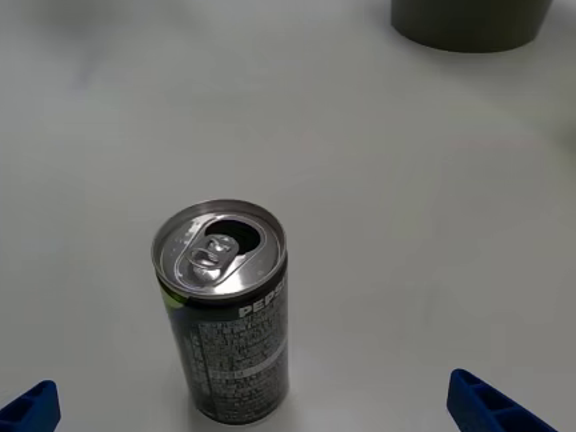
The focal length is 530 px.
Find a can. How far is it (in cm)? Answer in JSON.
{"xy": [223, 284], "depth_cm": 18.4}
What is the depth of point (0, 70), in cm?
52.8
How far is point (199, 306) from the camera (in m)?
0.184
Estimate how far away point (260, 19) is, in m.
0.585
